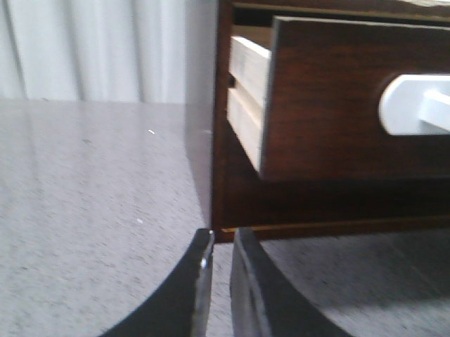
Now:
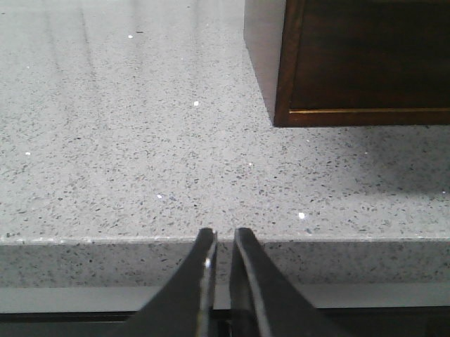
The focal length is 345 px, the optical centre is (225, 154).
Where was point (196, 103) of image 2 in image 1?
[140, 221]
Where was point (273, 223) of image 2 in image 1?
out of view
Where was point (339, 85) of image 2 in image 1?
[263, 208]
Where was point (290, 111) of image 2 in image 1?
[224, 230]
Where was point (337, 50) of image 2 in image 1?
[258, 183]
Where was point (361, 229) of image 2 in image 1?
out of view
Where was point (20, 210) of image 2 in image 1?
out of view
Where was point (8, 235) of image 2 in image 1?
out of view
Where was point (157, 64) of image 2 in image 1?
[103, 177]
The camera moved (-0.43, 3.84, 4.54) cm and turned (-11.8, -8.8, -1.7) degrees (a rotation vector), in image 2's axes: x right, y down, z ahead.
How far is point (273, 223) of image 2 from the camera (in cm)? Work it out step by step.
Match in image 1: out of view, so can't triangulate
Estimated depth ≈ 19.9 cm
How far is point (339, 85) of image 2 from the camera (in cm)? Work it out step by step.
Match in image 1: (263, 208)
Lens distortion: small
With the camera's turn undone = (263, 208) rotated by (11.8, 8.8, 1.7) degrees = (317, 139)
Shift in y = 139 − 85 = 54 px
Pixels from centre = 139 − 154 = -15 px
Depth = (focal length × move down − pixels from centre × move ahead) / shift = (345 × 3.84 − (-15) × 4.54) / 54 = (1324.8 − (-68.1)) / 54 = 1392.9 / 54 = 25.8 cm
